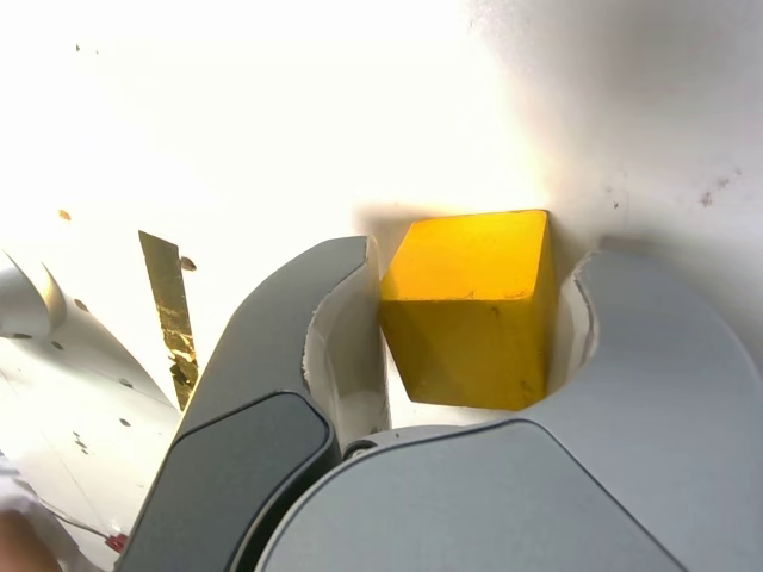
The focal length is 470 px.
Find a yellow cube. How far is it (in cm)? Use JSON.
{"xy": [467, 309], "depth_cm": 10.7}
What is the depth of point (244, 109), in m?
0.143
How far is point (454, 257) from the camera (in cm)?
12.0
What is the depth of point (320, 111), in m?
0.135
